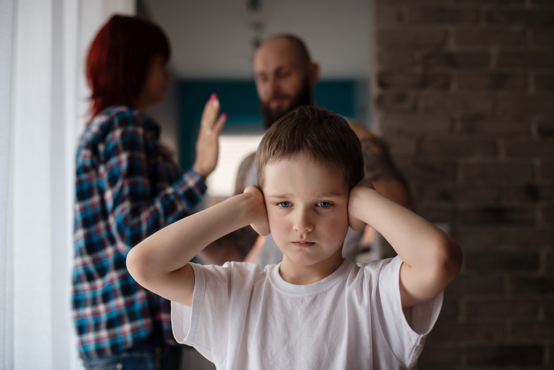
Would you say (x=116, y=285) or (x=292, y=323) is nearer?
(x=292, y=323)

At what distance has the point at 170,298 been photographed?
0.71m

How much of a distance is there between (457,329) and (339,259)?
121 centimetres

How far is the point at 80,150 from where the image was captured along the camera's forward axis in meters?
1.07

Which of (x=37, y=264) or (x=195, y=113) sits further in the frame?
(x=195, y=113)

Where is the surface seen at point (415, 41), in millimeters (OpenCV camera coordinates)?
(546, -564, 1748)

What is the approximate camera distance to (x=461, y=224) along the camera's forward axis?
1752 mm

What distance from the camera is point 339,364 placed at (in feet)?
2.20

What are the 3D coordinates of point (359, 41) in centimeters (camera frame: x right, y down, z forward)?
(78, -134, 416)

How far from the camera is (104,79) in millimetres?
1169

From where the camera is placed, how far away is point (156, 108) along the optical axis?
4078mm

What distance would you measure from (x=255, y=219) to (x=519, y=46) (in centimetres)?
159

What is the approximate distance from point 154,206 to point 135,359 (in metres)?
0.36

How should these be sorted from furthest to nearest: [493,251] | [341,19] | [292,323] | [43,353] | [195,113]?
[195,113] > [341,19] > [493,251] > [43,353] > [292,323]

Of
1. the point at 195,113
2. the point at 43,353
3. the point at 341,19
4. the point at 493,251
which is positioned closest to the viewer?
the point at 43,353

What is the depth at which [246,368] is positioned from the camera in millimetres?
708

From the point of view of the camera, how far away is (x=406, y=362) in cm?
69

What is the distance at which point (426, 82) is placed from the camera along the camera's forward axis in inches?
69.2

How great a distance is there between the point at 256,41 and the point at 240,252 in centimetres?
314

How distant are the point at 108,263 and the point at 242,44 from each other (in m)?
3.48

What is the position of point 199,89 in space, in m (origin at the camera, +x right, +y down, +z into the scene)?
(-0.92, -1.14, 5.27)

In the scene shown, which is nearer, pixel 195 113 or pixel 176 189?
pixel 176 189

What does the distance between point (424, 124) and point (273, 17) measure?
7.49 ft
